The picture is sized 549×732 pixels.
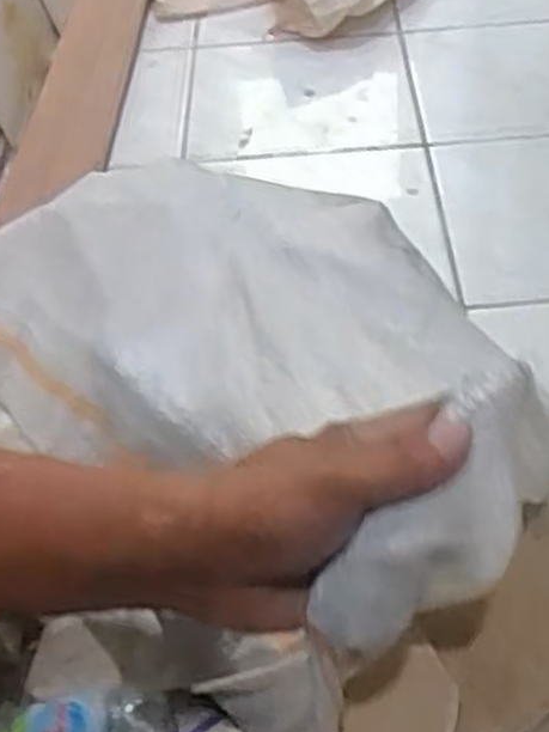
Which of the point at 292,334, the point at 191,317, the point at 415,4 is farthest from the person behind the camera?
the point at 415,4

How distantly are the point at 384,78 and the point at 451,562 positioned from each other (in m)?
0.94

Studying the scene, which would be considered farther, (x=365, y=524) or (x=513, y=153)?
(x=513, y=153)

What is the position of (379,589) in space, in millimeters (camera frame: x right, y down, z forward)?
(42, 89, 386)

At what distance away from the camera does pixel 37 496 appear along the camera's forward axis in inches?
15.60

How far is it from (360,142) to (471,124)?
0.464 feet

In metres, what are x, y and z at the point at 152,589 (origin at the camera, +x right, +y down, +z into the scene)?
(-0.049, 0.090, 0.397)

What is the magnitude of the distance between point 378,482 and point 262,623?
0.273 feet

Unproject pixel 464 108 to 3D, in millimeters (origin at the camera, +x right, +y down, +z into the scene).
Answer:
(240, -326, 1178)

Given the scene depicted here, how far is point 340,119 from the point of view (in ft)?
3.93

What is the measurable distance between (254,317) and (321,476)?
11.23 inches

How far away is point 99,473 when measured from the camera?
1.305 feet

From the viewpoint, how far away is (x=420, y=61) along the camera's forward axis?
4.087 feet

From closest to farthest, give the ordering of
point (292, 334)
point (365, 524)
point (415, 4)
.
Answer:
point (365, 524) → point (292, 334) → point (415, 4)

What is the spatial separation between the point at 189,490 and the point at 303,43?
105.5 cm

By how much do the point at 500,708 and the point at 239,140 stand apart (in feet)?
2.77

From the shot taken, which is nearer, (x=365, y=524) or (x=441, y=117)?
(x=365, y=524)

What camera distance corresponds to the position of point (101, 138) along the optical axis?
1.28 m

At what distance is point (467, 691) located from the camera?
505 millimetres

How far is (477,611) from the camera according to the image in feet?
1.69

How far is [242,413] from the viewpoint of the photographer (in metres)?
0.57

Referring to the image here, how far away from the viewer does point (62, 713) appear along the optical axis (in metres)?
0.65

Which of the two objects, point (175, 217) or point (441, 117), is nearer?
point (175, 217)
